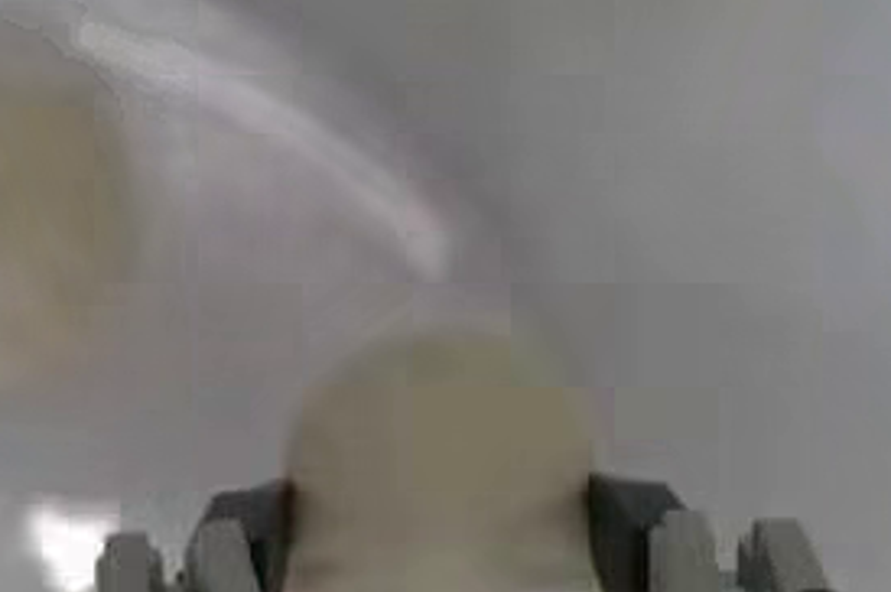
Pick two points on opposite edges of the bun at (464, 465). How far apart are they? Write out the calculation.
True span ≈ 6.6 cm
Edge pixels: (287, 465), (590, 465)
Span in pixels = 590 − 287 = 303 px
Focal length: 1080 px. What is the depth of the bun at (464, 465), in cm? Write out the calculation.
Depth = focal length × true span ÷ span in pixels = 1080 × 6.6 ÷ 303 = 23.5 cm
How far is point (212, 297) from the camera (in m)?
0.309
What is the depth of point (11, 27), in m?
0.289
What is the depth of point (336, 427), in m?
0.235
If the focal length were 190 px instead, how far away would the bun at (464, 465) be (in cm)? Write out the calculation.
Depth = focal length × true span ÷ span in pixels = 190 × 6.6 ÷ 303 = 4.1 cm
